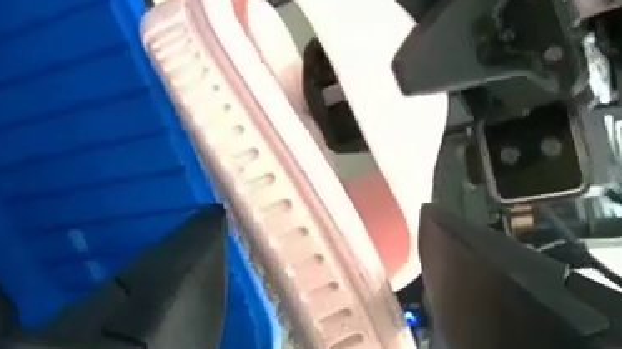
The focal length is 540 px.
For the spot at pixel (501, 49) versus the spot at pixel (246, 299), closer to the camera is the spot at pixel (501, 49).
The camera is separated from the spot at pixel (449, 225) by 9.9 cm.
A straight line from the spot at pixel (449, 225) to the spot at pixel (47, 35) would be 35.8 cm long.
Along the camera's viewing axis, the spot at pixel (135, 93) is 37.4 cm out.
